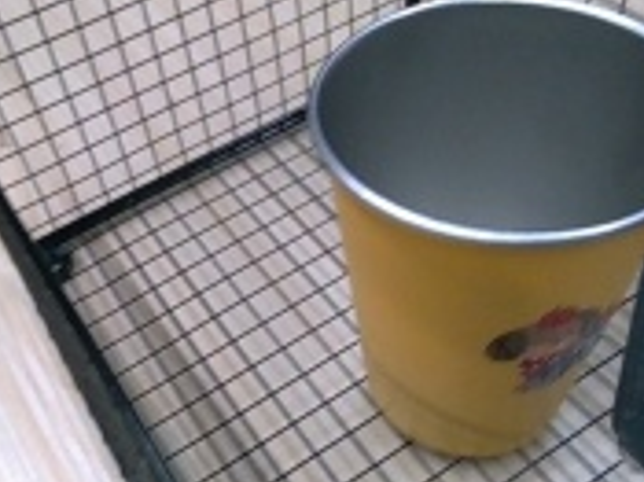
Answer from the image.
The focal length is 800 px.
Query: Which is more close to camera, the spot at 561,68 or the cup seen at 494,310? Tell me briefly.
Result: The cup seen at 494,310 is closer.
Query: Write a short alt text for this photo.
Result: A yellow cup with a silvery rim stands in a black wire mesh basket.
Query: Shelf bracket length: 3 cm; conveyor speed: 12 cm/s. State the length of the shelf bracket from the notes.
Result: 3 cm
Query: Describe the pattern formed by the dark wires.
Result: A grid of small squares.
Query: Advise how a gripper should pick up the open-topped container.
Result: Pinch its rim gently from above.
